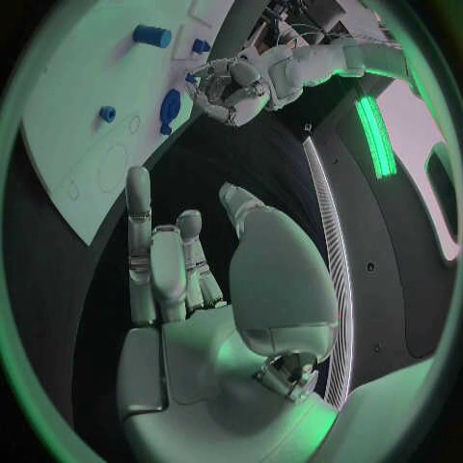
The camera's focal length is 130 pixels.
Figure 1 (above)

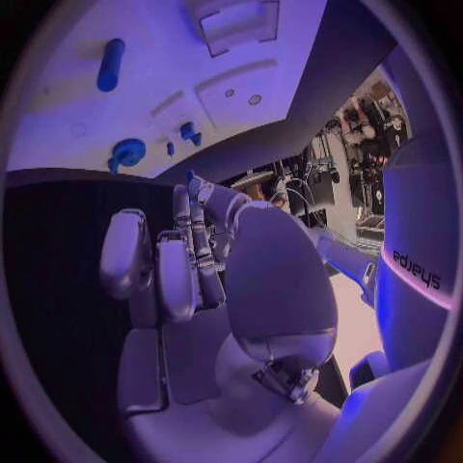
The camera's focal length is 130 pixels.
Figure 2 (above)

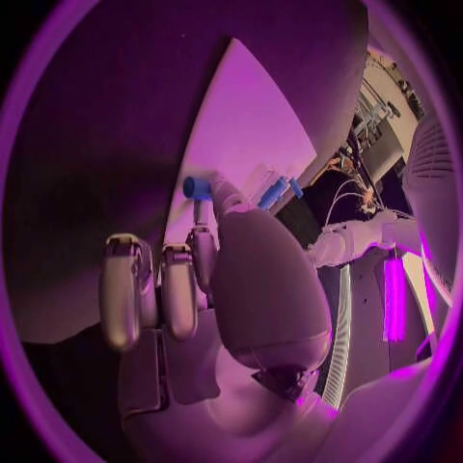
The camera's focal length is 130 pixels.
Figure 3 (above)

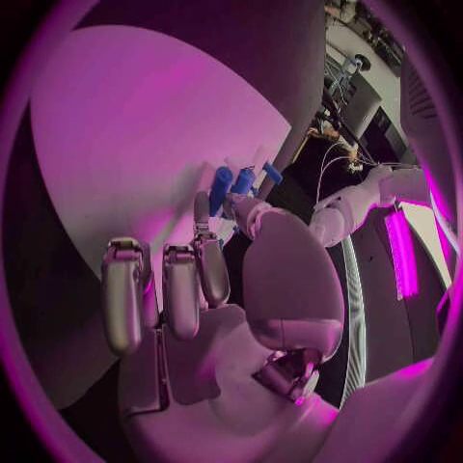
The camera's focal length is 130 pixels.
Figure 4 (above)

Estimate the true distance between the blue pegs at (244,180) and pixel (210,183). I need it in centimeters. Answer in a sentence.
A string stretched from the blue pegs at (244,180) to pixel (210,183) would measure 4.0 cm.
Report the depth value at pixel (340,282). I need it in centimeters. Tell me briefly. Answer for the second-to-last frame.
The camera is separated from pixel (340,282) by 231.0 cm.
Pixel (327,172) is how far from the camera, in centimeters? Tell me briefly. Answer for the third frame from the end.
The distance between the lens and pixel (327,172) is 123.9 cm.
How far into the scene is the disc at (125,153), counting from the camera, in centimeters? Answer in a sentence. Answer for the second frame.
Seen from the camera, the disc at (125,153) lies at a depth of 16.5 cm.
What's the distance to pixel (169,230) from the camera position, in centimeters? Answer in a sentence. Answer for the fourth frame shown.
The distance between the camera and pixel (169,230) comes out to 12.5 cm.
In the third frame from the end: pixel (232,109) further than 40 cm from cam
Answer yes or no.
no
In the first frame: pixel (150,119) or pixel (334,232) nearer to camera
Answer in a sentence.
Of pixel (150,119) and pixel (334,232), the one in front from the camera's view is pixel (150,119).
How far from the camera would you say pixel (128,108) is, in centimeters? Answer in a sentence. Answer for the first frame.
The estimated depth of pixel (128,108) from the camera is 11.1 cm.
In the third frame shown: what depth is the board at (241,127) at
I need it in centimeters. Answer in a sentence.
Measured from the camera, the board at (241,127) is 9.1 cm away.
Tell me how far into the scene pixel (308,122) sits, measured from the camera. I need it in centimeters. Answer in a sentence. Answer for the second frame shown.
Seen from the camera, pixel (308,122) lies at a depth of 27.5 cm.
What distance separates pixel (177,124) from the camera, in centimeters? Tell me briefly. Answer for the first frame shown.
Measured from the camera, pixel (177,124) is 30.4 cm away.
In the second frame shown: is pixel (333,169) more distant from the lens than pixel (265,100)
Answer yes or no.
yes
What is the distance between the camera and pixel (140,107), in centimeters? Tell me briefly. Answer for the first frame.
The range from the camera to pixel (140,107) is 13.2 cm.
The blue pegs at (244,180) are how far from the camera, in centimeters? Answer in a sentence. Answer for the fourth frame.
Along the camera's viewing axis, the blue pegs at (244,180) are 13.7 cm out.
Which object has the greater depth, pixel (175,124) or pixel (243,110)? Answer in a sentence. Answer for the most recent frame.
Between pixel (175,124) and pixel (243,110), the more distant from the lens is pixel (243,110).
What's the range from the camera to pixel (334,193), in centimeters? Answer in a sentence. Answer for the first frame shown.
The distance between the camera and pixel (334,193) comes out to 176.7 cm.
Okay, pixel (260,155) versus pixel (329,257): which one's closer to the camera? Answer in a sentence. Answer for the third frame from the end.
Of the two, pixel (260,155) and pixel (329,257), the one nearest the camera is pixel (329,257).
